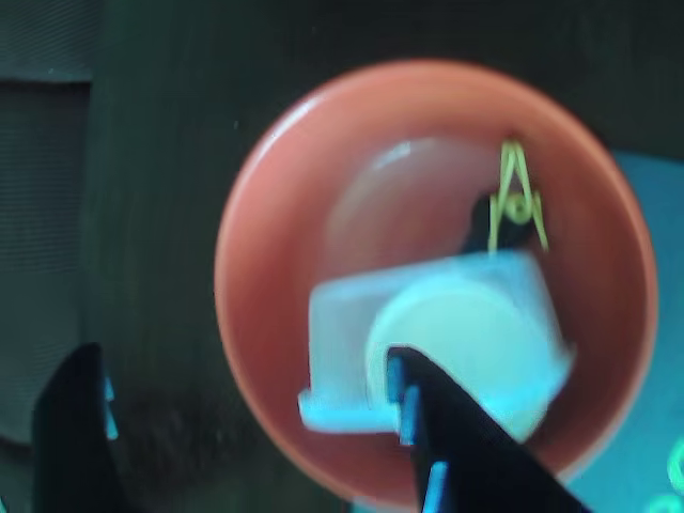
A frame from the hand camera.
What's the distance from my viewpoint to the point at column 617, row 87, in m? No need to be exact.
Approx. 0.17 m.
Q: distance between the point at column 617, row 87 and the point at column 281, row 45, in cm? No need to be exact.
Approx. 18 cm.
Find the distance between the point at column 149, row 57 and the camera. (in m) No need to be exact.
Approx. 0.25 m.
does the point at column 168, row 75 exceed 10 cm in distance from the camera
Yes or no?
Yes.
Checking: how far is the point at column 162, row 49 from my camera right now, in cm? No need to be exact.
Approx. 25 cm.
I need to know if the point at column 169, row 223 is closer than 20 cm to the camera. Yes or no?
No.
